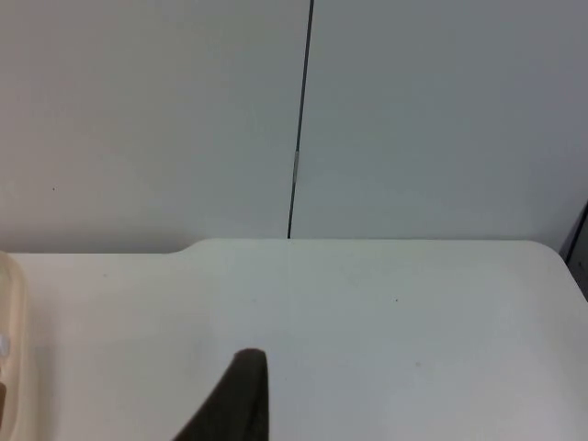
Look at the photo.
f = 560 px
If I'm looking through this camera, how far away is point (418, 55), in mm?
605 mm
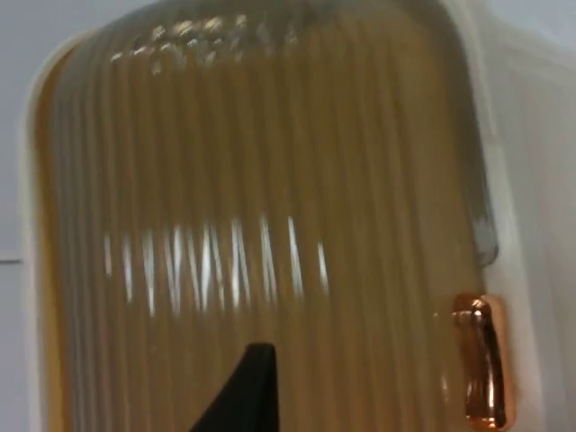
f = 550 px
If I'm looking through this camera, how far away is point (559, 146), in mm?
254 mm
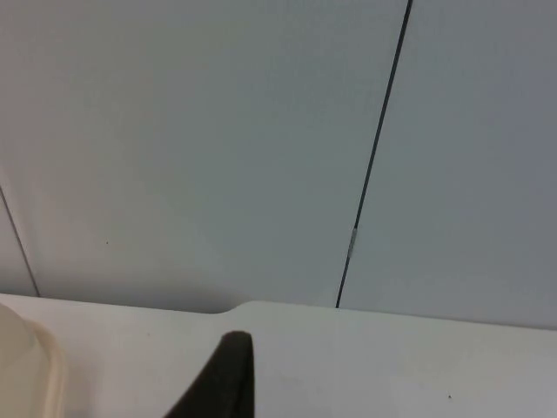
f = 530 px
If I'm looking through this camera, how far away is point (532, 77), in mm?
474 mm
